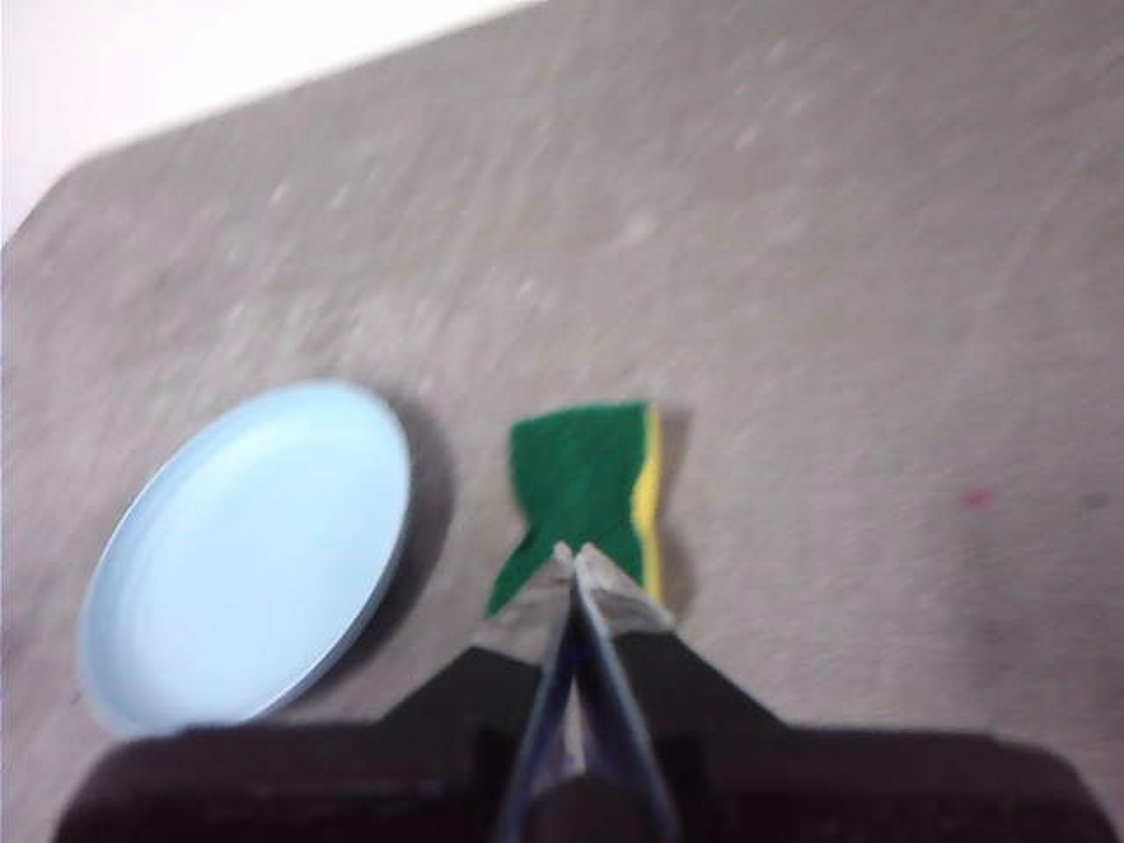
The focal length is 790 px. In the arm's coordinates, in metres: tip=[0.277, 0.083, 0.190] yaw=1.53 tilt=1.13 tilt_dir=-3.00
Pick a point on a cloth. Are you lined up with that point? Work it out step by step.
Cloth: at (587, 499)
Where the gripper would land if it went straight down: (769, 838)
Gap right in the picture: about -0.048 m
Gap up in the picture: about 0.120 m
Picture right, in the arm's axes = (cos(yaw), sin(yaw)) = (cos(1.53), sin(1.53)) = (0.041, 0.999)
Picture up, in the arm's axes = (-sin(yaw), cos(yaw)) = (-0.999, 0.041)
Move = gap right * picture right + gap up * picture up = -0.048 * (0.041, 0.999) + 0.120 * (-0.999, 0.041) = (-0.122, -0.043) m
Target = tip + move = (0.277, 0.083) + (-0.122, -0.043) = (0.155, 0.040) m
Distance to move = sqrt((-0.122)^2 + (-0.043)^2) = 0.129 m
Lined up (within 0.02 m)? 0.129 >= 0.02, so no
